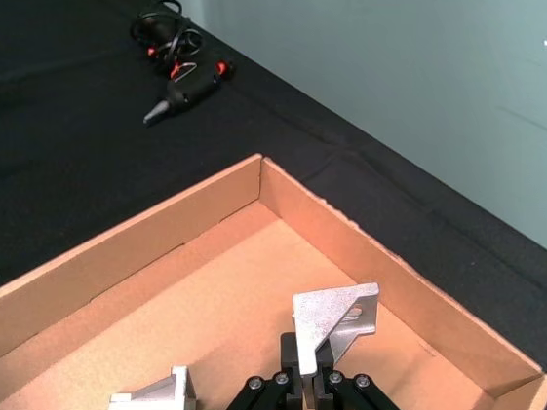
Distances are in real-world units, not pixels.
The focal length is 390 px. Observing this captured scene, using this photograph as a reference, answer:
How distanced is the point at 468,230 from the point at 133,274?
0.237 metres

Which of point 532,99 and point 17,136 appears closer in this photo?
point 17,136

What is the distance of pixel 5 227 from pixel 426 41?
56.0 centimetres

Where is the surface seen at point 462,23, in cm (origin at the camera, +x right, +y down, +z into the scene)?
(25.1, -24.1, 50.5)

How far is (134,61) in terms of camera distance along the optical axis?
1.327 feet

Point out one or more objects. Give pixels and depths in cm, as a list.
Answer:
- angle iron (332,320): 15.0 cm

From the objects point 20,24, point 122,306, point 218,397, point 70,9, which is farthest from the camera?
point 70,9

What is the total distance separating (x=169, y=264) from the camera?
0.784ft

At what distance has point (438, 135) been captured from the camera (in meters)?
0.608

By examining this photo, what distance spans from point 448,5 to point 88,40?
45.5 centimetres

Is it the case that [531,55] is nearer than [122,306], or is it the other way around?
[122,306]

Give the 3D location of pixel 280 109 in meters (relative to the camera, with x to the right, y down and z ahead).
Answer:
(0.007, -0.092, 0.369)

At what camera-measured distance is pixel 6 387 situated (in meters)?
0.184

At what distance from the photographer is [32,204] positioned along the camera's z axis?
26.3cm

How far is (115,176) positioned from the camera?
29.0 centimetres

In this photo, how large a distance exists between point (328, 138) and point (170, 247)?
17.5 cm

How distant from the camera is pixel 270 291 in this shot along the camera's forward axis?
0.765 ft

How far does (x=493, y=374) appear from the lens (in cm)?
19.6
